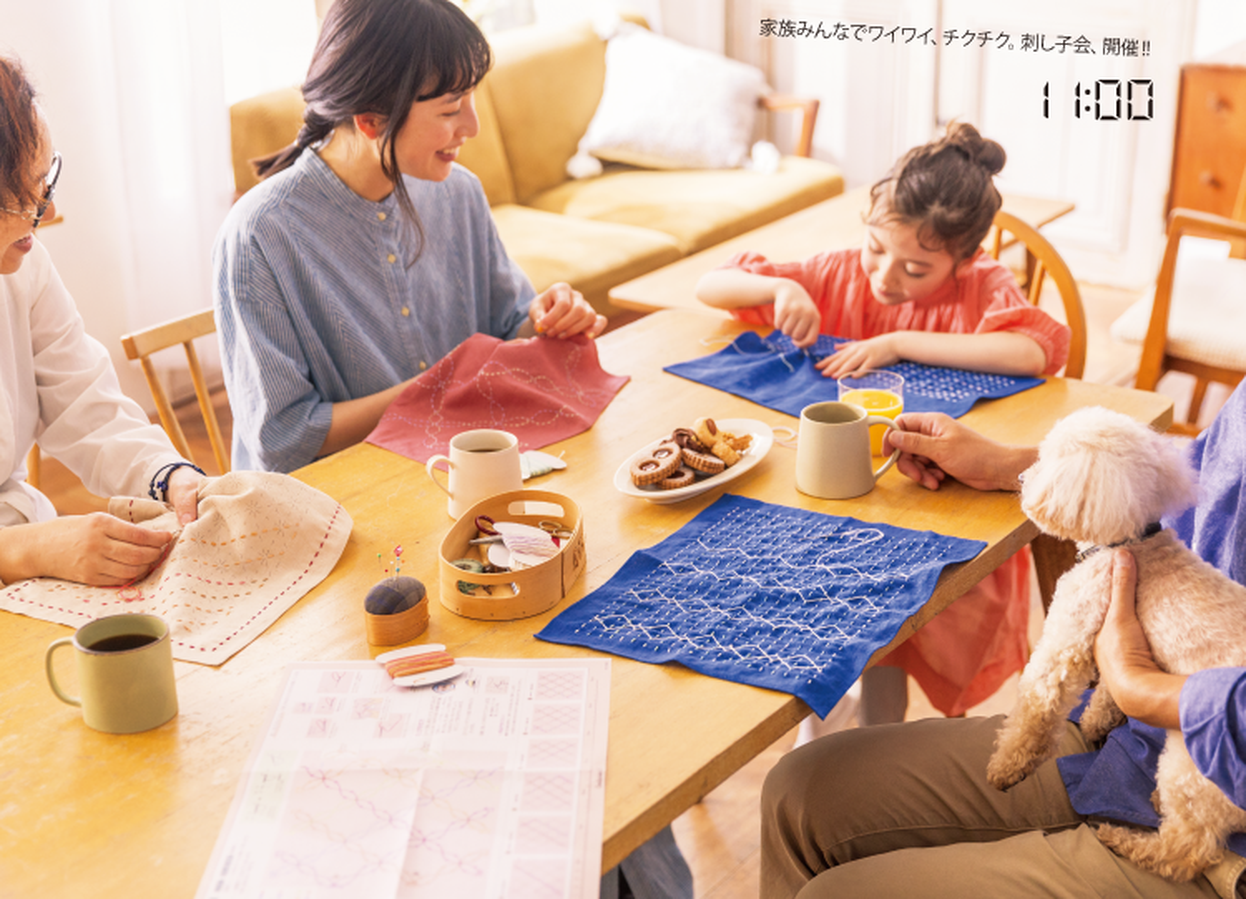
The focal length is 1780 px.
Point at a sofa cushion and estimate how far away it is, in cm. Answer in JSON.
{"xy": [696, 200], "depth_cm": 351.1}
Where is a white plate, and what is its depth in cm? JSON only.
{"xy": [700, 482], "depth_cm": 168.1}
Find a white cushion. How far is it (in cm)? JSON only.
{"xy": [672, 105], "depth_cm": 367.2}
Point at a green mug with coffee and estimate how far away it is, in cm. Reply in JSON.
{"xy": [122, 673], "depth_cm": 138.9}
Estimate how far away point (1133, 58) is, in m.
3.611
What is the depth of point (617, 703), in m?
1.422
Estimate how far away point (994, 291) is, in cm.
197.8
